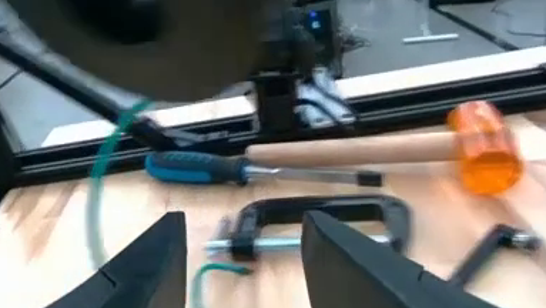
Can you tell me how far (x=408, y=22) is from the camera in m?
3.64

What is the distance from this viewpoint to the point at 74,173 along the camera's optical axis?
0.56 meters

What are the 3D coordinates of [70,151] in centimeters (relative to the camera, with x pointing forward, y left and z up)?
(59.8, 27.7, 0.3)

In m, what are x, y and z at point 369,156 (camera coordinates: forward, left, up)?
(0.490, -0.096, -0.002)

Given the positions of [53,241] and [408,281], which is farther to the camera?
[53,241]

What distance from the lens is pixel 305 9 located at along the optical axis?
258.7 cm

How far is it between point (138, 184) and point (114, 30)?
46.4 centimetres

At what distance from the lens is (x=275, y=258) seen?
400mm

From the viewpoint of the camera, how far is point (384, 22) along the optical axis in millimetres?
3699

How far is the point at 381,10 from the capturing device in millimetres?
3976

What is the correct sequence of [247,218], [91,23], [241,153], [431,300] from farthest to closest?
[241,153] → [247,218] → [91,23] → [431,300]

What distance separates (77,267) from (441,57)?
2.85 meters

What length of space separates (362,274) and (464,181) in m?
0.42

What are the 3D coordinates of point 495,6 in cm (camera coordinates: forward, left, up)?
(365.9, -159.8, 107.7)

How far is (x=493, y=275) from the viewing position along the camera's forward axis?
364 millimetres

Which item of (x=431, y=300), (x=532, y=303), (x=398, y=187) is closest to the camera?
(x=431, y=300)

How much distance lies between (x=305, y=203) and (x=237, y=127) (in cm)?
19.3

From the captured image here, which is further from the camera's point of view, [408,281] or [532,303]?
[532,303]

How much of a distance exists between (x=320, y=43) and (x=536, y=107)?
7.252 feet

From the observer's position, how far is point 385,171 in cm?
49.6

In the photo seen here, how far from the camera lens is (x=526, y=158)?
0.49 meters

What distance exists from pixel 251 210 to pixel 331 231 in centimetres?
35.2

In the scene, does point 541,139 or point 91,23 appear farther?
point 541,139
